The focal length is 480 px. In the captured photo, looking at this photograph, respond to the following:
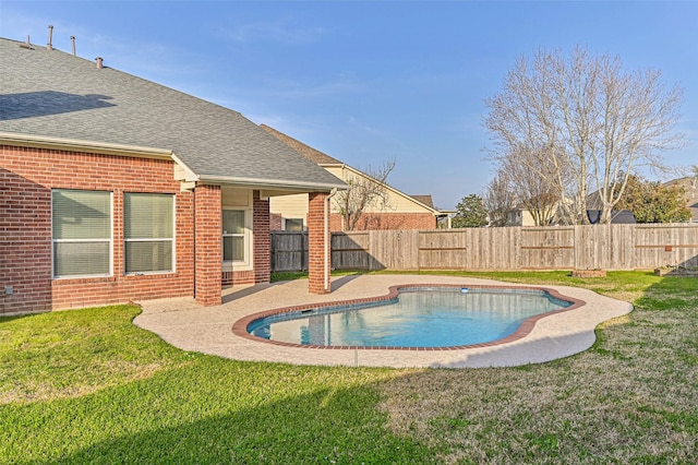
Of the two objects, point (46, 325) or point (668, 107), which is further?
point (668, 107)

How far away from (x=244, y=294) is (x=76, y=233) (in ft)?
13.1

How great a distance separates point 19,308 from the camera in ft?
29.3

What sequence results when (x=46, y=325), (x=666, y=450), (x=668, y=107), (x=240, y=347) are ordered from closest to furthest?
(x=666, y=450) < (x=240, y=347) < (x=46, y=325) < (x=668, y=107)

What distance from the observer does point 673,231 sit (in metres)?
17.8

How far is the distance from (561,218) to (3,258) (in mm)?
29565

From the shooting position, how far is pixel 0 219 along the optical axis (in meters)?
8.67

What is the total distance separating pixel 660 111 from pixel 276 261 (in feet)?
55.8

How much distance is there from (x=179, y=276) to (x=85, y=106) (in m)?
4.32

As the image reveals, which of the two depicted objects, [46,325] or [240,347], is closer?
[240,347]

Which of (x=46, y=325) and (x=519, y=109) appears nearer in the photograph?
(x=46, y=325)

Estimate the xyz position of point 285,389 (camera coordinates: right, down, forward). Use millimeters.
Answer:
(-649, 1593, 4840)

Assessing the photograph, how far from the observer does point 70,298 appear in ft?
31.0

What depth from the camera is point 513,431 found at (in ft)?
12.6

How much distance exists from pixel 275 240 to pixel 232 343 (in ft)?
41.4

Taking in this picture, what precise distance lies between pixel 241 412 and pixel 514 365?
3345mm

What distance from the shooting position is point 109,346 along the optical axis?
21.6 feet

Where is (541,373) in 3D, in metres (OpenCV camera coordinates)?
(2.17, 1.59, 5.37)

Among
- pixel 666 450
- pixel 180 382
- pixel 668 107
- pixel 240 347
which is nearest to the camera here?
pixel 666 450

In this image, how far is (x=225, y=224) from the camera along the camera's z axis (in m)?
13.2

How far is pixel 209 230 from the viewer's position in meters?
9.77

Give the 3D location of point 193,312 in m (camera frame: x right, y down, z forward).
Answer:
(-3.04, 1.57, 9.29)

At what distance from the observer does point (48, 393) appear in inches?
185
